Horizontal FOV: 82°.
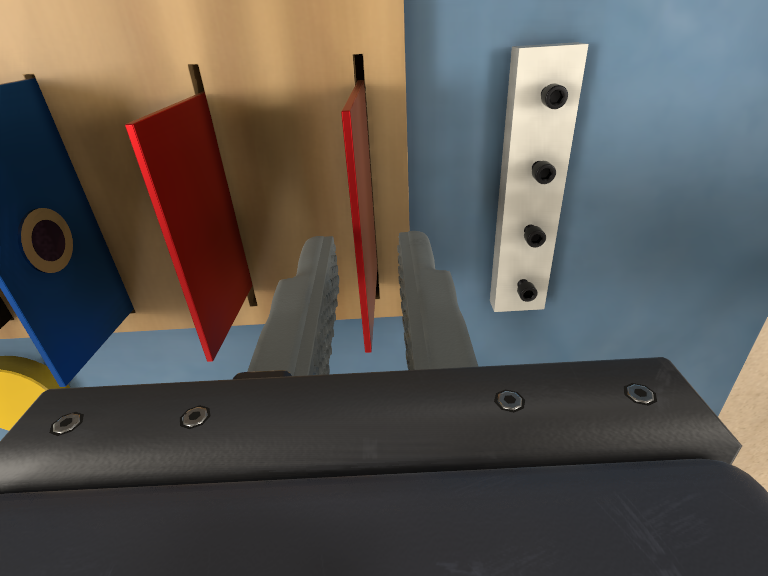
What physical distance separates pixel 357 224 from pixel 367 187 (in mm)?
47

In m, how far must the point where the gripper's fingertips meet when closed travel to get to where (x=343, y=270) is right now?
0.080

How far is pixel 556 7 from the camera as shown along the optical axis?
0.195 m

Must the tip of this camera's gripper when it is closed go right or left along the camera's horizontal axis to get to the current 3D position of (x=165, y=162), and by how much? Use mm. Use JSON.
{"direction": "left", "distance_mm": 74}

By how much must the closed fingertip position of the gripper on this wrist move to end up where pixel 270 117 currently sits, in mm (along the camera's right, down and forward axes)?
(-45, -66, 36)

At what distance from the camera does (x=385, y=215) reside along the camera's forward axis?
0.741 ft

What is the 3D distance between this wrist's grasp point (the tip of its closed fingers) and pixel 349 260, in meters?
0.077

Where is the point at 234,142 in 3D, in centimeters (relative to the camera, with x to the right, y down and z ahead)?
(-6.9, -6.7, 20.5)

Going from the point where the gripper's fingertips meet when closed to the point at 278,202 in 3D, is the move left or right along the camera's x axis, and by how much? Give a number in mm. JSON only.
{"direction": "left", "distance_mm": 47}

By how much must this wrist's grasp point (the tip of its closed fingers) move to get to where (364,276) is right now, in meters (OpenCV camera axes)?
(-0.002, 0.007, 0.011)

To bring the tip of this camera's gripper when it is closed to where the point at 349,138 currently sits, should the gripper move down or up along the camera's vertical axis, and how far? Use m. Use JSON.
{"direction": "up", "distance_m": 0.038}

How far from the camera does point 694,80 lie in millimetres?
212

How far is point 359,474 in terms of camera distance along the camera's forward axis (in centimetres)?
6.3

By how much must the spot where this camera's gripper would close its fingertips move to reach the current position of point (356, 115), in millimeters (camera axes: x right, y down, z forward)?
(-4, -52, -1)

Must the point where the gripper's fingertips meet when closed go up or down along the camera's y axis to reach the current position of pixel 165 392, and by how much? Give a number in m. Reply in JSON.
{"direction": "down", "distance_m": 0.029}

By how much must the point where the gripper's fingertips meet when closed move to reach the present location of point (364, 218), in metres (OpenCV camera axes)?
(-0.002, -0.017, 0.018)

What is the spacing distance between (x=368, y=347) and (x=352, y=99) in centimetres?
10.0

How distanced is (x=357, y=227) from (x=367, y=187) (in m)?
0.047

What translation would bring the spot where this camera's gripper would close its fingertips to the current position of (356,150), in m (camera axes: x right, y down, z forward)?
(-0.004, -0.038, -0.006)

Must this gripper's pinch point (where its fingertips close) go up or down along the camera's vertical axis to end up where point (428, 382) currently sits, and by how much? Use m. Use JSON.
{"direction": "down", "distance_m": 0.027}
